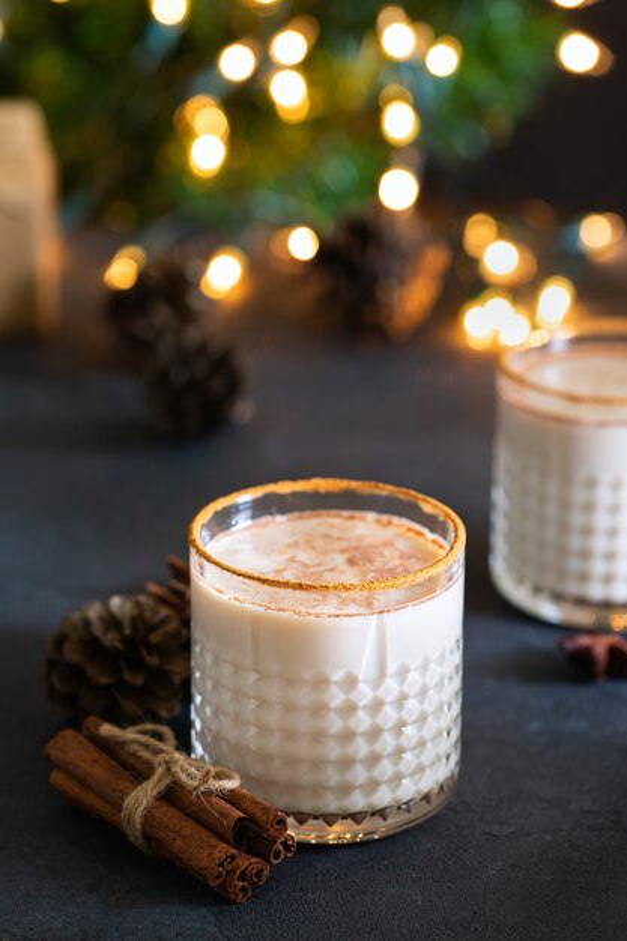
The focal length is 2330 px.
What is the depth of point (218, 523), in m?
0.712
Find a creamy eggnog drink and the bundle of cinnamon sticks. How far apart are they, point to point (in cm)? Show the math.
Creamy eggnog drink: at (330, 651), depth ≈ 66.6 cm
Bundle of cinnamon sticks: at (173, 818), depth ≈ 67.0 cm
Gap across the image ≈ 6.6 cm
Depth gap = 67.0 - 66.6 = 0.4 cm
Distance = √(gap across the image² + depth gap²) = √(6.6² + 0.4²) = 6.6 cm
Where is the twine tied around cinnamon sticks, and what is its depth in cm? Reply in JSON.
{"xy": [163, 773], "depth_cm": 67.9}
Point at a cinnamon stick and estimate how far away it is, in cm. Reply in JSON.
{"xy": [116, 821], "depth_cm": 68.4}
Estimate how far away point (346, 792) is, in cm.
68.2
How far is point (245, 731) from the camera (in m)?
0.685
